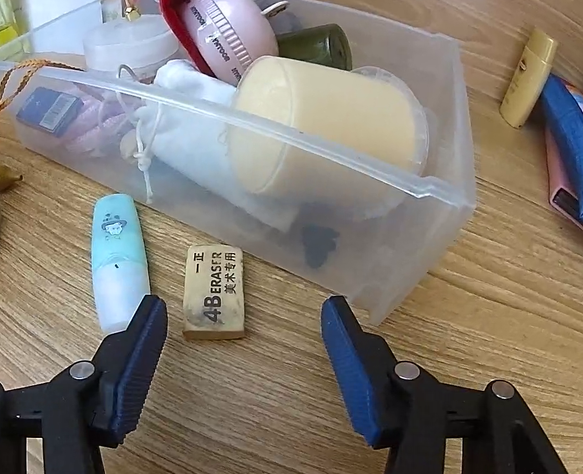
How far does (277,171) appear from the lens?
10.4 cm

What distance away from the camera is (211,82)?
0.145 metres

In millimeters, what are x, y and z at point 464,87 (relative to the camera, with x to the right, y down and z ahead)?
(78, -63, 126)

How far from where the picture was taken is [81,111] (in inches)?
4.75

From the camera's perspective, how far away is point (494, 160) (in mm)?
235

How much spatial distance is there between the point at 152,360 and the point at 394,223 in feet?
0.264

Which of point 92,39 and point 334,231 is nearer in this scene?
point 334,231

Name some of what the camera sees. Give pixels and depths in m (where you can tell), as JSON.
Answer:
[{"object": "clear plastic bin", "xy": [442, 190]}, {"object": "light-blue tube", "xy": [117, 262], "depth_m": 0.127}, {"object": "cream tube", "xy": [528, 79]}]

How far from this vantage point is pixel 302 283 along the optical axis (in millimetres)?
151

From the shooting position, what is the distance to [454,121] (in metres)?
0.111

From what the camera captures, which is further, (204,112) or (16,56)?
(16,56)

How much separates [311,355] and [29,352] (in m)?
0.120

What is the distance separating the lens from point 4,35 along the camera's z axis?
0.228 m

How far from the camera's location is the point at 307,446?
109 mm

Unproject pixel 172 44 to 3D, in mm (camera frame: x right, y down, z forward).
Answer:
(-69, -116, 175)

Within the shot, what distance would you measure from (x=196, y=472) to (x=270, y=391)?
0.042 meters

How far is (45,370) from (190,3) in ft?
0.608

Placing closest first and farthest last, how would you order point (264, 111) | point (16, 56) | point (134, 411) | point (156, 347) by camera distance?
point (134, 411), point (156, 347), point (264, 111), point (16, 56)
